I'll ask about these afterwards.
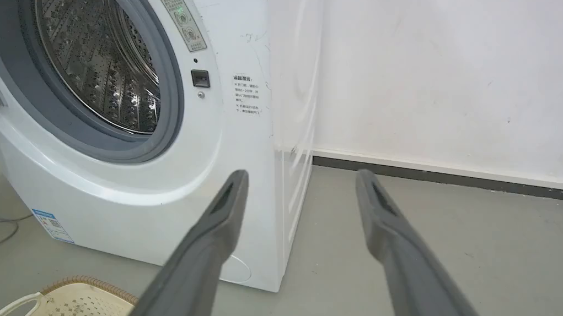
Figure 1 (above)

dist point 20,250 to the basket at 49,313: 38 centimeters
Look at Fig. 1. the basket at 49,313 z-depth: 47 centimeters
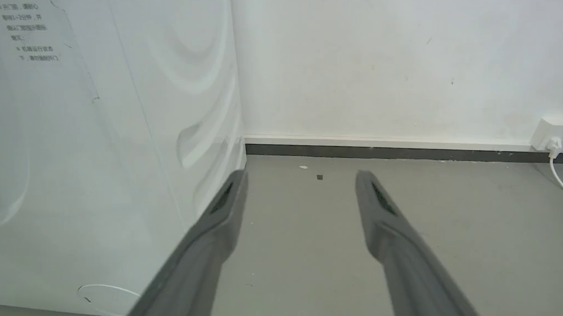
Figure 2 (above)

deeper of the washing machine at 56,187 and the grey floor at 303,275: the grey floor
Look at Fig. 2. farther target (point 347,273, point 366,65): point 366,65
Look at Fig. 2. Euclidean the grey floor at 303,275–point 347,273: 9 centimeters
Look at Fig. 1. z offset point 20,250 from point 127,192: 19 centimeters
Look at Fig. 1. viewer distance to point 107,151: 49 centimeters
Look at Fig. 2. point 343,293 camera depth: 50 centimeters
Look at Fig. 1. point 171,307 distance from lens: 6 centimeters
